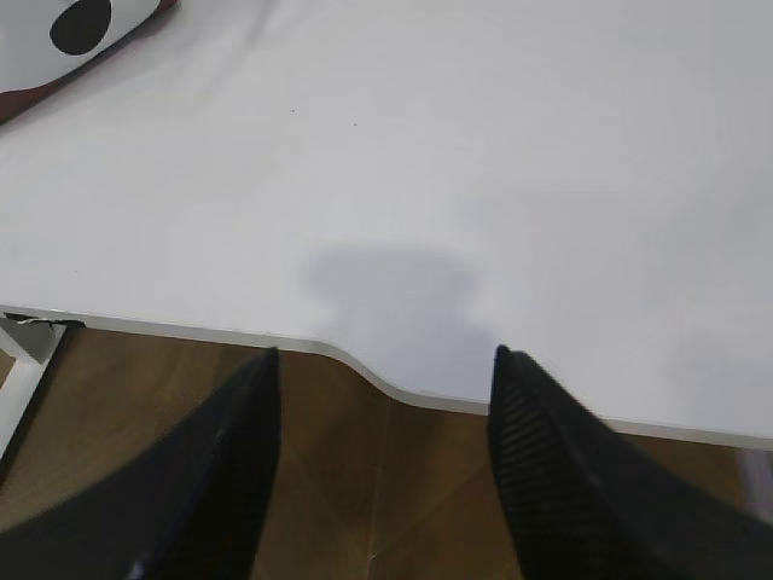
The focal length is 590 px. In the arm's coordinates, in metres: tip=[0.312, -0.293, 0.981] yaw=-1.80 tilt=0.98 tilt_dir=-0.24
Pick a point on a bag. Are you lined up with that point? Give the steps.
Bag: at (50, 36)
Going straight down, the gripper lands at: (368, 536)
Error right in the picture ≈ -0.223 m
Error up in the picture ≈ 0.318 m
Picture right, in the arm's axes = (cos(yaw), sin(yaw)) = (cos(-1.80), sin(-1.80)) = (-0.227, -0.974)
Picture up, in the arm's axes = (-sin(yaw), cos(yaw)) = (0.974, -0.227)
Move = error right × picture right + error up × picture up = -0.223 × (-0.227, -0.974) + 0.318 × (0.974, -0.227) = (0.360, 0.145) m
Target = tip + move = (0.312, -0.293) + (0.360, 0.145) = (0.672, -0.148) m
Distance to move = √(0.360² + 0.145²) = 0.388 m
Lined up (within 0.02 m)? 0.388 ≥ 0.02, so no
